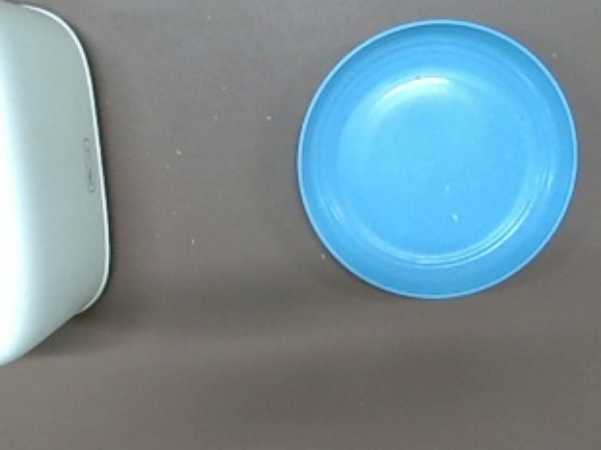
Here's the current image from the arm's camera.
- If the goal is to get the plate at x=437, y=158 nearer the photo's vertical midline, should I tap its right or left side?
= right
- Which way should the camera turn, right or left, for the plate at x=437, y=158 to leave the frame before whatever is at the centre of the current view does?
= left
